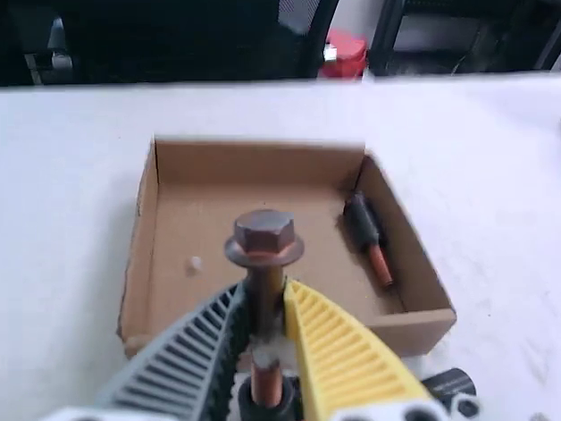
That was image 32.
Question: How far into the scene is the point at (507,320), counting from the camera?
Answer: roughly 262 millimetres

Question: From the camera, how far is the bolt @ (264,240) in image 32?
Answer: roughly 106 millimetres

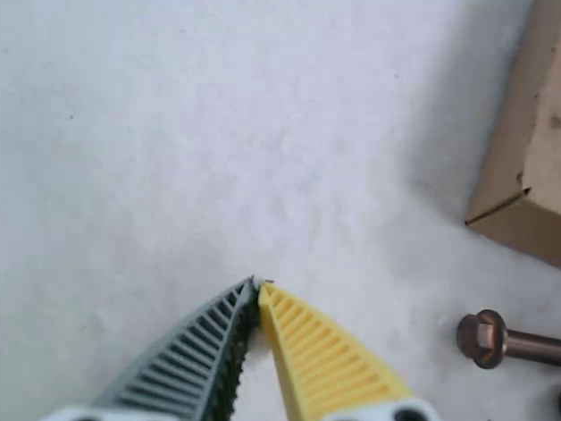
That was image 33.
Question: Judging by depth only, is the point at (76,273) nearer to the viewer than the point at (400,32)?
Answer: yes

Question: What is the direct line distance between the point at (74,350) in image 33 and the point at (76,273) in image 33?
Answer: roughly 26 millimetres

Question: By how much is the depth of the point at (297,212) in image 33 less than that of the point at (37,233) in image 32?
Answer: 99 millimetres

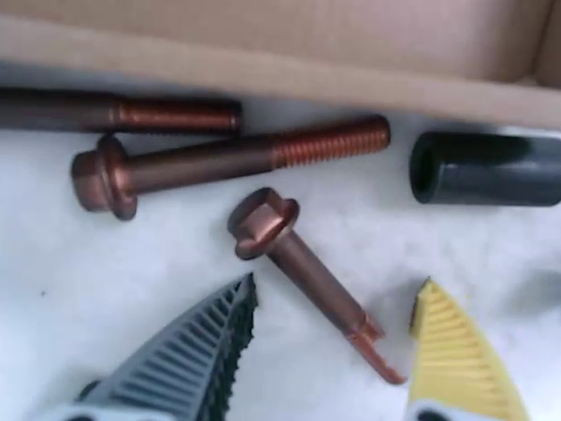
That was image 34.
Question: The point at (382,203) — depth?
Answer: roughly 102 millimetres

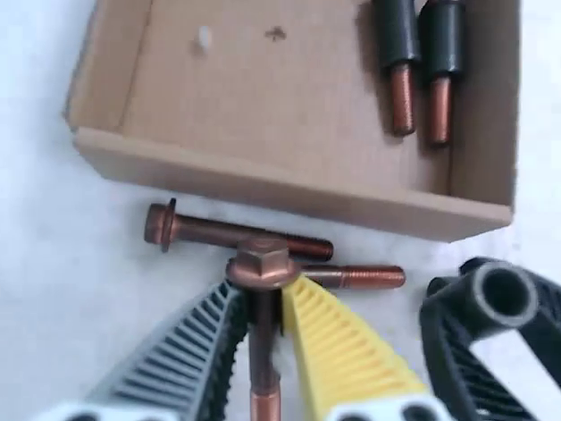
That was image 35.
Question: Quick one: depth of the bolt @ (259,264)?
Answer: roughly 116 millimetres

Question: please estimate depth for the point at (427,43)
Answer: roughly 206 millimetres

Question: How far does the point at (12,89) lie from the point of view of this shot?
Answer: roughly 168 millimetres

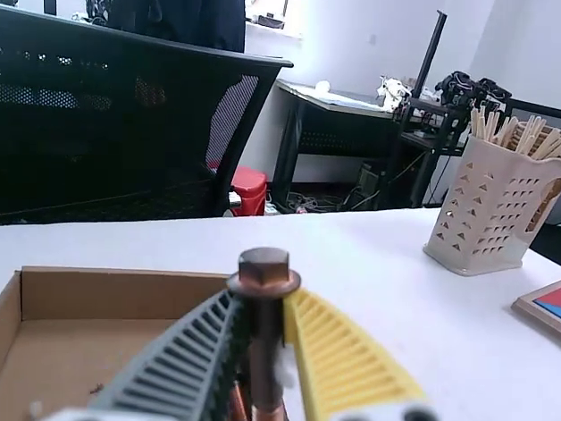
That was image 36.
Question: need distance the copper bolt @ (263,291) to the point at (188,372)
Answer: roughly 34 millimetres

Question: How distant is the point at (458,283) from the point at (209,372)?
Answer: roughly 447 millimetres

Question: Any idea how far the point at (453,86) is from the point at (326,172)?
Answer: roughly 857 millimetres

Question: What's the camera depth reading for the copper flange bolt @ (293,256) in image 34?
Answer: roughly 101 millimetres

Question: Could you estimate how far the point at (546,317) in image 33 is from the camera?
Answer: roughly 155 millimetres

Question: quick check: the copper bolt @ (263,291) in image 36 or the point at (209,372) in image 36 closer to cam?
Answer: the point at (209,372) in image 36

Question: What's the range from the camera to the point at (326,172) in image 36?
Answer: roughly 2448 millimetres

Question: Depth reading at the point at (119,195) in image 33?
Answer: roughly 150 millimetres

